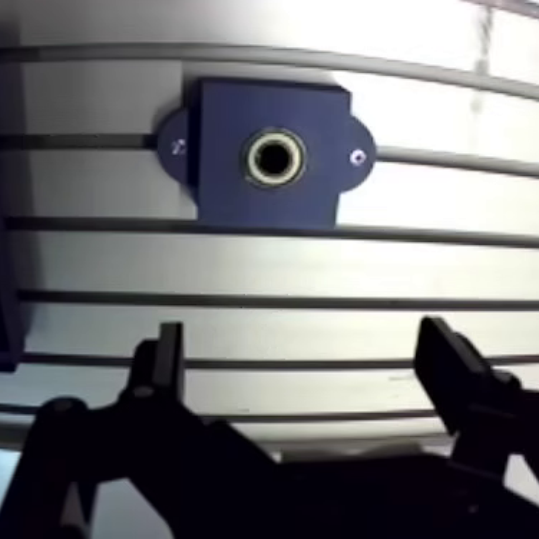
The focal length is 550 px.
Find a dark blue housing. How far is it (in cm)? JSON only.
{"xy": [225, 184], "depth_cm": 27.8}
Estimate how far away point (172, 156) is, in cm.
28.6
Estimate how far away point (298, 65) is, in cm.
27.7
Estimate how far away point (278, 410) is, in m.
0.388
